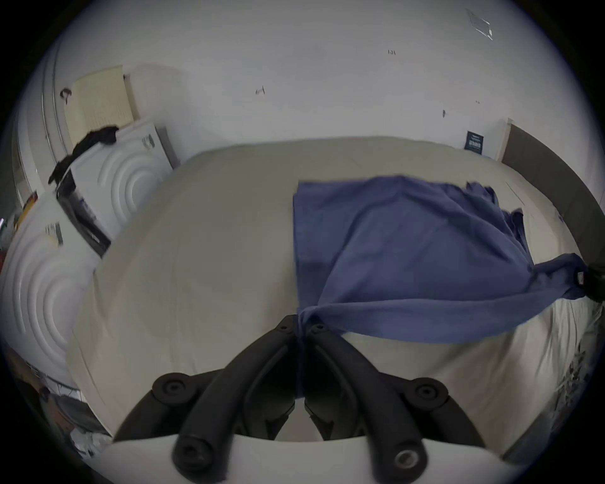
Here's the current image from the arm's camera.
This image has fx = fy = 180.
the point at (358,359) depth value - 6 cm
farthest of the point at (382,116) and the point at (289,176) - the point at (382,116)
the point at (207,197) distance from viewpoint - 43 cm
the point at (194,231) depth value - 34 cm
sensor-to-point at (291,124) distance - 77 cm
range to the point at (148,209) - 46 cm
